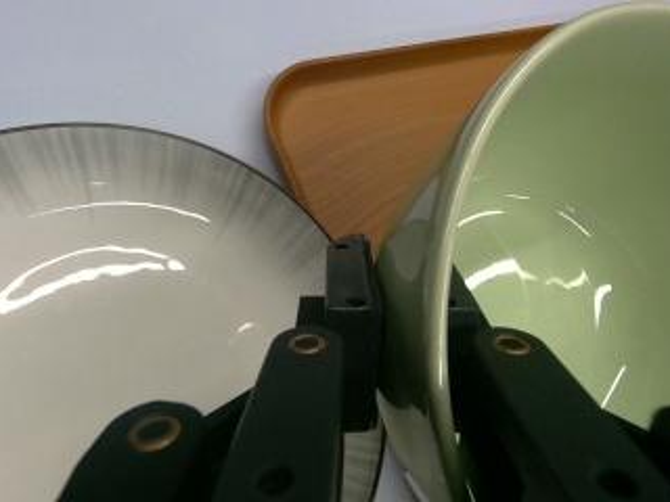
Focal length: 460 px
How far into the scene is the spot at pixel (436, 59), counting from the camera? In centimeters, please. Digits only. 25.4
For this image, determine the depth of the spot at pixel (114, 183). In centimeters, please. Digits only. 16.6
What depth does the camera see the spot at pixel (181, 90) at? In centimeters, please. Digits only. 20.0
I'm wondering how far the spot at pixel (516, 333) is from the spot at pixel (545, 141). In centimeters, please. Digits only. 9.2
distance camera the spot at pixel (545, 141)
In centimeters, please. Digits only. 14.3
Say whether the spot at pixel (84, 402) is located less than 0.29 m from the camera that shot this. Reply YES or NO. YES
